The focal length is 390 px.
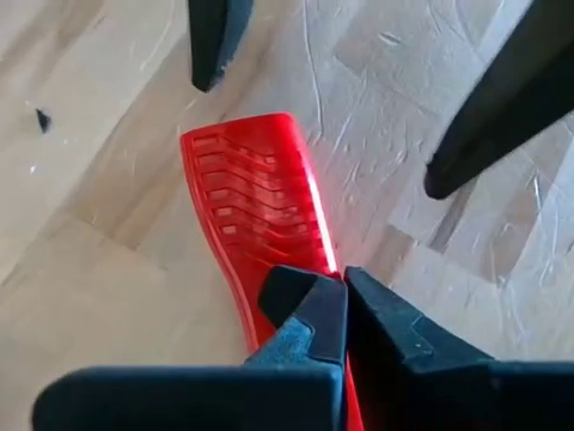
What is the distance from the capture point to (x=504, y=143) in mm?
73

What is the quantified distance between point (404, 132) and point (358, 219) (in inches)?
1.09

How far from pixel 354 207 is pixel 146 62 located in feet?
0.225

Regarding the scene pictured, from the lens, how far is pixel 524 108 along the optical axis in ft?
0.220

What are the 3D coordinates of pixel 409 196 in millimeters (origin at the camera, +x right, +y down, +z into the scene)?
(33, -5, 103)

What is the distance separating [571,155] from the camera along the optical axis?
0.343 feet

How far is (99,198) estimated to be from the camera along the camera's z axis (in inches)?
4.04

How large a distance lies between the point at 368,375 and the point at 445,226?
4.7 centimetres

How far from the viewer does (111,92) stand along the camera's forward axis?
106 mm

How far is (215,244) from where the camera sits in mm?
96

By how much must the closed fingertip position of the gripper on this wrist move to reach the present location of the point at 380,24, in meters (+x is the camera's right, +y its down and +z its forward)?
(0.010, -0.073, 0.000)

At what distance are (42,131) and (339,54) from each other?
0.082 metres

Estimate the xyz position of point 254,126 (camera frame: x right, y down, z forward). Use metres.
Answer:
(-0.008, -0.022, 0.098)

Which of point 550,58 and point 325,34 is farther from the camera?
point 325,34

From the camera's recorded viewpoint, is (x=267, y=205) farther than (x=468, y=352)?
Yes

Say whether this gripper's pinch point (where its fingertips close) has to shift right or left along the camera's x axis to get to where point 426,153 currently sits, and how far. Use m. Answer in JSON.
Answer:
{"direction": "right", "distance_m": 0.022}

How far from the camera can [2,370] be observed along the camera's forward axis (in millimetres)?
98

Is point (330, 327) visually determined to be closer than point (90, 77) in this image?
Yes

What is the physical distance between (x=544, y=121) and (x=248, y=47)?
76 mm

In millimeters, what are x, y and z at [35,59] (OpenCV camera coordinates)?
(-67, -42, 107)

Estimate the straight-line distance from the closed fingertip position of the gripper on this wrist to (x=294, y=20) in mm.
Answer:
75

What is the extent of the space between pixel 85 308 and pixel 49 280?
1.1cm

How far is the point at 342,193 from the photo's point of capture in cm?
10.3

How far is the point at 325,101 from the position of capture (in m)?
0.106
